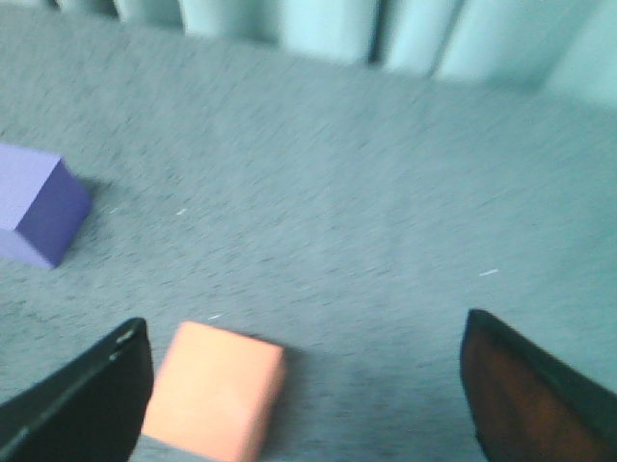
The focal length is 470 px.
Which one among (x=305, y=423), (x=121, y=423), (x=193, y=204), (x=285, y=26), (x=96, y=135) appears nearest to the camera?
(x=121, y=423)

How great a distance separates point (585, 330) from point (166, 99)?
1.286 feet

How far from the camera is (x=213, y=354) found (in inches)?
10.22

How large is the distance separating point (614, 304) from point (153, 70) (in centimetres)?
43.9

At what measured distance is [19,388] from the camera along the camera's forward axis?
31.2 centimetres

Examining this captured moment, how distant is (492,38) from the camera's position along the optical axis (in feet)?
1.355

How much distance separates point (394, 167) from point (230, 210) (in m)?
0.143

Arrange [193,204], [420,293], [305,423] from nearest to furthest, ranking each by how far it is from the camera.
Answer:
[305,423]
[420,293]
[193,204]

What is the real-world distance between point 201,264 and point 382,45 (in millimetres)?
279

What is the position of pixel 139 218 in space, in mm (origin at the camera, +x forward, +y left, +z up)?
(375, 131, 1)

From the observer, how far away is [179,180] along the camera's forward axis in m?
0.396

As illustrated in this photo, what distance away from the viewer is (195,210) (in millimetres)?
381

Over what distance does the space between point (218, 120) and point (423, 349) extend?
26.2cm

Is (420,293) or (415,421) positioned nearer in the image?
(415,421)

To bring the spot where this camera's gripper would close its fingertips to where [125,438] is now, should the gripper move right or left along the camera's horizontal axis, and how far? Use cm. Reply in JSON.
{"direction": "left", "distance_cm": 3.6}

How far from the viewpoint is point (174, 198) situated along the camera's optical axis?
0.387 m

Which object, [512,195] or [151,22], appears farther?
[151,22]

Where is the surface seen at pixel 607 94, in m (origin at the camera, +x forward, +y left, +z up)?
(0.445, -0.281, 0.116)

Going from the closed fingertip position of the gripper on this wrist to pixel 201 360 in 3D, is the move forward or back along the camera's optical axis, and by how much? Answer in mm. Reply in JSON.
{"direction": "forward", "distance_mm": 141}

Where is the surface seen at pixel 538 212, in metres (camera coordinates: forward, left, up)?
(0.383, -0.186, 0.006)

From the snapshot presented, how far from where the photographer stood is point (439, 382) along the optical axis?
0.313m

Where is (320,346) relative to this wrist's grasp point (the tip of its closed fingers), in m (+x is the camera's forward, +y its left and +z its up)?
(0.208, -0.007, -0.055)

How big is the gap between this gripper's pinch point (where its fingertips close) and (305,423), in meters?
0.207

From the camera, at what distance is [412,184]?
397 mm

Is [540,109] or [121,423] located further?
[540,109]

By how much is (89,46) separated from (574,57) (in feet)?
1.513

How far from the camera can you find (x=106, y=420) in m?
0.081
